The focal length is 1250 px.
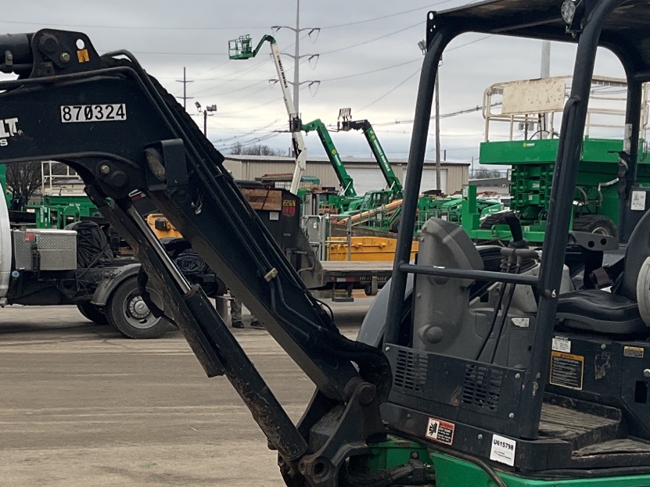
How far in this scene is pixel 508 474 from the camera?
5.10 metres

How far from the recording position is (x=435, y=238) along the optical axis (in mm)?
5877

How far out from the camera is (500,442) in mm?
5135

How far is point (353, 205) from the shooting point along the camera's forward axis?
28.3 metres

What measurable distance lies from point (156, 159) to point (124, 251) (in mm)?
13804

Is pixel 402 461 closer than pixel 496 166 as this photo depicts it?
Yes

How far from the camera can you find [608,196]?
685 centimetres

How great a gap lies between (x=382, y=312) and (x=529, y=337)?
90 cm

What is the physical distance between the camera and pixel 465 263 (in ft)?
19.1

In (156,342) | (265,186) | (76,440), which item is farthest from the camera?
(265,186)

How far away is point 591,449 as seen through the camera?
17.3 ft

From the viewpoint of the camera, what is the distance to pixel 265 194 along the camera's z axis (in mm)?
18798

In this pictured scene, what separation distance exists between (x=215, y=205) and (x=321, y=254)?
1521 cm

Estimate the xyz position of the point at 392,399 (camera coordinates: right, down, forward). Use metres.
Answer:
(0.31, 0.73, 5.84)

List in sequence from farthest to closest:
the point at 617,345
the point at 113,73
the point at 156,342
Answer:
1. the point at 156,342
2. the point at 617,345
3. the point at 113,73

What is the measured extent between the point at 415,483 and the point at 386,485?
14 centimetres

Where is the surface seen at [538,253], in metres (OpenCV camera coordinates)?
(1.03, 0.05, 6.15)

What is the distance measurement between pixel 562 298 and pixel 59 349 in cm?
1098

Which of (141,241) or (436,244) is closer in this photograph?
(141,241)

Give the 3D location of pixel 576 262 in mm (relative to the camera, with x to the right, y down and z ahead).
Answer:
(1199, 96, 6113)

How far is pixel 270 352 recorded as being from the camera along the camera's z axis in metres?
16.1

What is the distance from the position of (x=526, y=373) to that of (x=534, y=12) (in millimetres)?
1796
